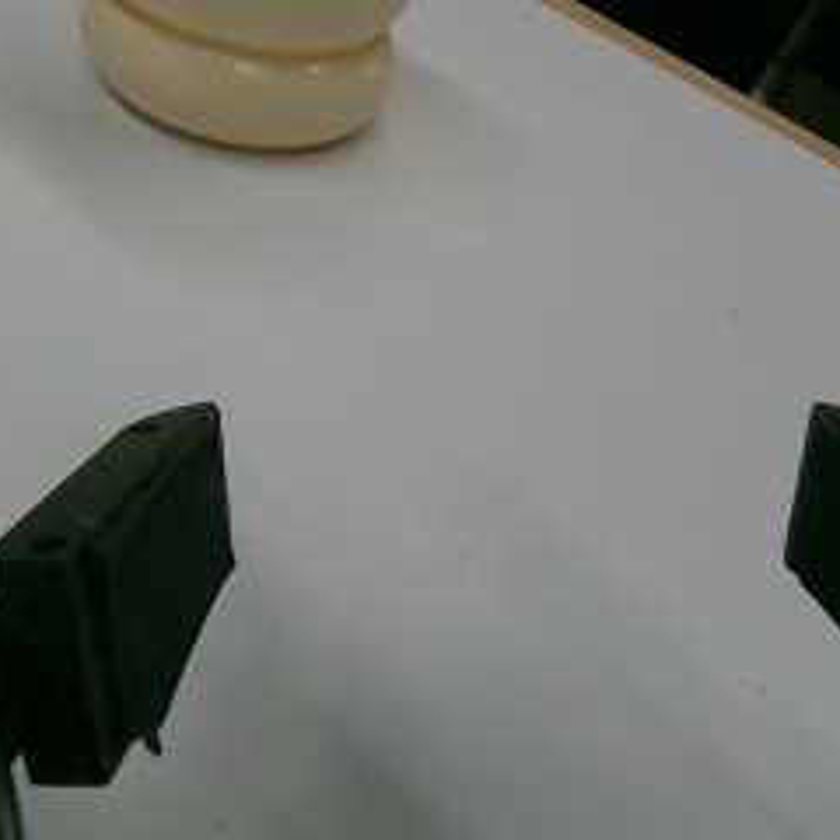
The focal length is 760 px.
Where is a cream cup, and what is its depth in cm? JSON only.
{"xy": [243, 61], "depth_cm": 22.1}
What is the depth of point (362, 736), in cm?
14.0
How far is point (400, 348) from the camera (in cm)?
20.8
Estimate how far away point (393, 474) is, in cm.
18.0
